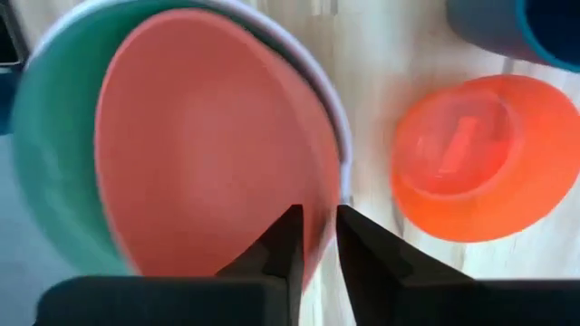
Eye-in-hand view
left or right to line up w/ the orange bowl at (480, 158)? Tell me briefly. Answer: Right for the orange bowl.
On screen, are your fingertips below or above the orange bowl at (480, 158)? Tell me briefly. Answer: In the image, the fingertips are below the orange bowl at (480, 158).
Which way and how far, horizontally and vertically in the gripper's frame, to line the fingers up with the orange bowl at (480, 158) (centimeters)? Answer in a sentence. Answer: It's 14.0 centimetres to the right and 2.0 centimetres down.
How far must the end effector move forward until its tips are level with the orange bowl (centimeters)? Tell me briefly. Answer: Estimated 12.5 centimetres.
